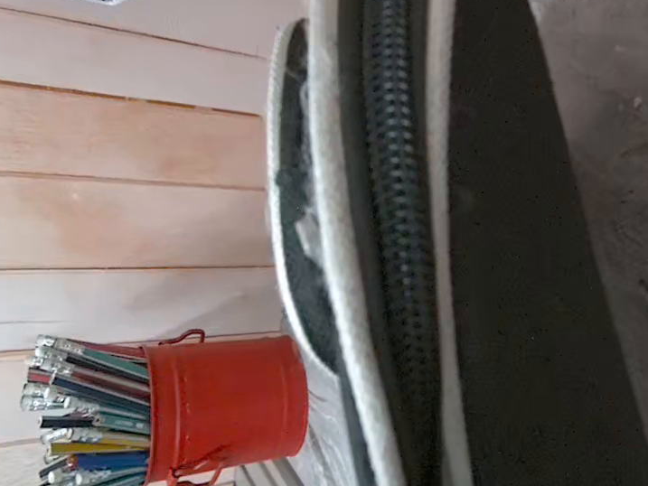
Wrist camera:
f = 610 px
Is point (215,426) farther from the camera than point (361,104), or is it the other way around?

Point (215,426) is more distant.

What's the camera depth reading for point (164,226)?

Estimated at 22.3 inches.

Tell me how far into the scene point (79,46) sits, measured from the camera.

Somewhere near 20.0 inches.

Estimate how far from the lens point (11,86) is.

The depth is 19.7 inches.

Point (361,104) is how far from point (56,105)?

It's about 19.2 inches.

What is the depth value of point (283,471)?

About 21.3 inches from the camera.

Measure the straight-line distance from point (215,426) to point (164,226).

They're about 7.3 inches apart.

